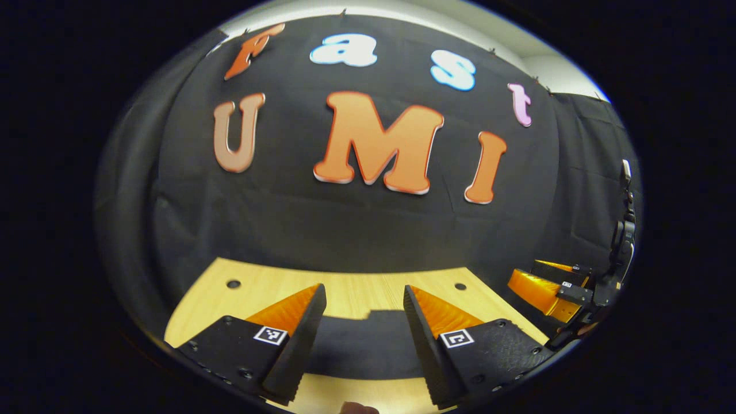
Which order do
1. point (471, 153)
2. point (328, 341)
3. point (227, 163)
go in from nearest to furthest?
point (328, 341), point (227, 163), point (471, 153)

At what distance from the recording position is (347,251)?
22.32 inches

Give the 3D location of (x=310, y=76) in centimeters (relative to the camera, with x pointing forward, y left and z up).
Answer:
(34.0, 15.0, 40.0)

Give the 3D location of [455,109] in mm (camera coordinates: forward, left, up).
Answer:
(458, -284, 372)

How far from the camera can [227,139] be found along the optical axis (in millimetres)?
352

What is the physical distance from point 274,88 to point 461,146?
1.940 feet

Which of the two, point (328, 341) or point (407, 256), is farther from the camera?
point (407, 256)

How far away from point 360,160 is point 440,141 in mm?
258

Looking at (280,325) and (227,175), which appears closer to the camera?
(280,325)

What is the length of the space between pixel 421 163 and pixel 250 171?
48.2cm

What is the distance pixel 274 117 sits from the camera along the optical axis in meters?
0.37

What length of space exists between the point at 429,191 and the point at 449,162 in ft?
0.42

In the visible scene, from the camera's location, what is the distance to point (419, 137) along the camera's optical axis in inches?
18.59

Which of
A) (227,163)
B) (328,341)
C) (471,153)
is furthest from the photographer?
(471,153)

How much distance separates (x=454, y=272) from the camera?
66.0cm

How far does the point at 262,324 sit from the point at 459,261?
820mm

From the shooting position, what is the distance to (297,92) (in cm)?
35.4

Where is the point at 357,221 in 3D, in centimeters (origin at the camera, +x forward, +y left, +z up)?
(53.4, 3.0, -3.3)

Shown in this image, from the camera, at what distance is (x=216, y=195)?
410 mm

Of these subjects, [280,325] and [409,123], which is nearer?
[280,325]

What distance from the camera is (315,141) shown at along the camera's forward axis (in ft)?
1.39

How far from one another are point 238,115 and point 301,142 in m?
0.21

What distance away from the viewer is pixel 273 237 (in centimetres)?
49.7
